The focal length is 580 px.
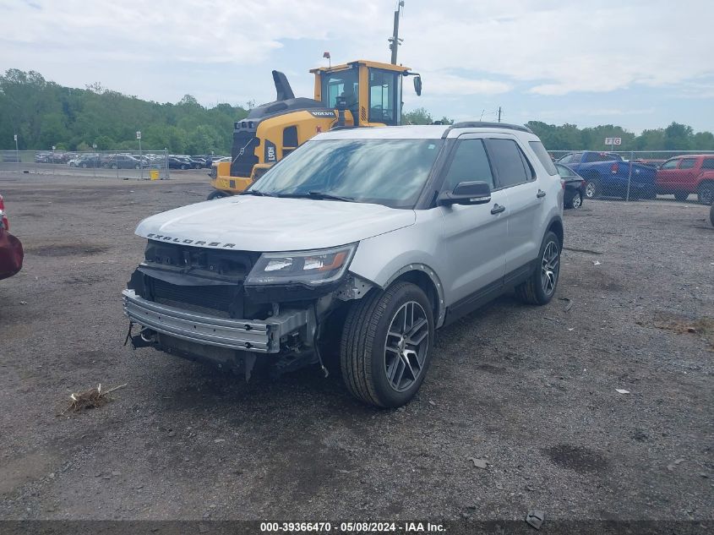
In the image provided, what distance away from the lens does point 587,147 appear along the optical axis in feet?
176

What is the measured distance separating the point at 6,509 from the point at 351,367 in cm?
195

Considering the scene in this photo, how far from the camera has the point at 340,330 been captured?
150 inches

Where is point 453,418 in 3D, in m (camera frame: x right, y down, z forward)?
(0.64, 1.00, 3.87)

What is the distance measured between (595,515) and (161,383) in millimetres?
3068

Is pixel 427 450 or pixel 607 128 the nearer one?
pixel 427 450

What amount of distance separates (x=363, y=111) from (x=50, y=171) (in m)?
35.5

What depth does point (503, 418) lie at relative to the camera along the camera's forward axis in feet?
12.7

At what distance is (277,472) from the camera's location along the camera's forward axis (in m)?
3.23

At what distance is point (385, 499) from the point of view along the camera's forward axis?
2996 mm

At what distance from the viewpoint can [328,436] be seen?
362 centimetres

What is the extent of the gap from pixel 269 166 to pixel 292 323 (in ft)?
28.1

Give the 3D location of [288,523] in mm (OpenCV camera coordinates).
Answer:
(-331, 1237, 2822)

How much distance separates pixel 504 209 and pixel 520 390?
5.50ft

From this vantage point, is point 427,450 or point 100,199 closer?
point 427,450

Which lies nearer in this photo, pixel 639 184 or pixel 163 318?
pixel 163 318

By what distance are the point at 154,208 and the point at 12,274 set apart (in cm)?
1133

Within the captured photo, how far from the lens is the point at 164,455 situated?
3396mm

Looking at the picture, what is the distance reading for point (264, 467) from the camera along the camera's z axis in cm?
328

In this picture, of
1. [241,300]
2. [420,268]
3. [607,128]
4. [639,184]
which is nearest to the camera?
[241,300]

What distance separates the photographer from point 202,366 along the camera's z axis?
4.68 m

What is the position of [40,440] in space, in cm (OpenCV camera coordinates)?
(-194, 106, 357)

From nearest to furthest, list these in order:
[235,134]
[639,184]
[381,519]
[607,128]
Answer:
1. [381,519]
2. [235,134]
3. [639,184]
4. [607,128]
